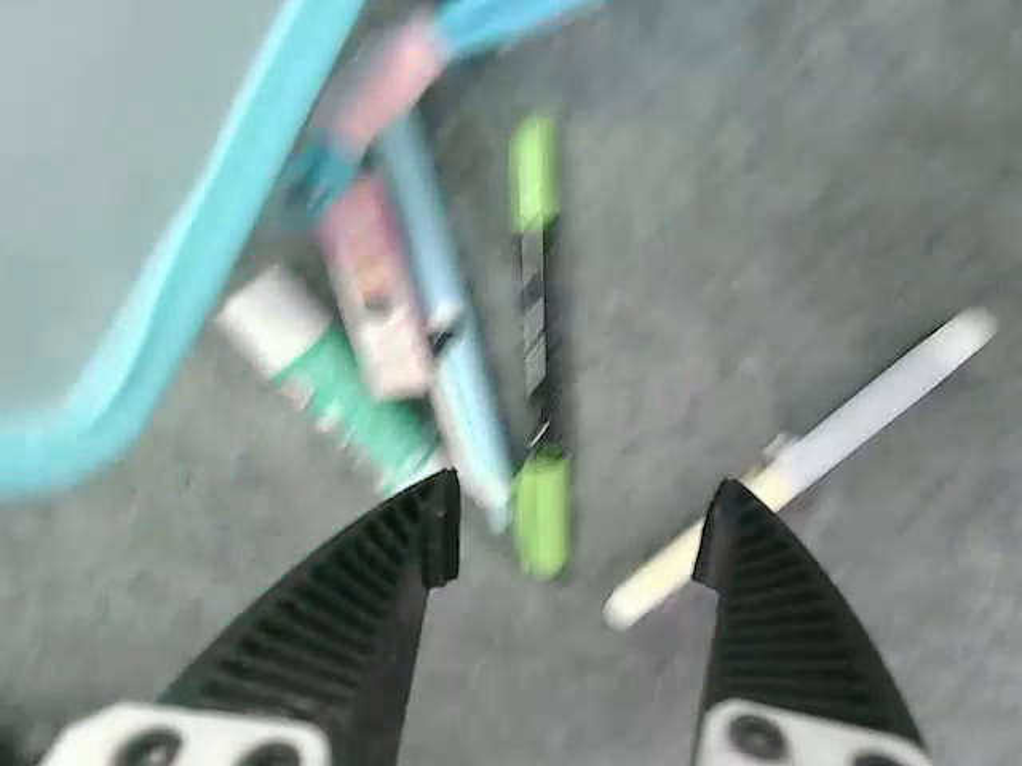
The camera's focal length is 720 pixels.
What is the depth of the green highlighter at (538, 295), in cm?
22.8
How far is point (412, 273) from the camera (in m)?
0.201
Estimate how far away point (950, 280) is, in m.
0.210
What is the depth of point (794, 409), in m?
0.224
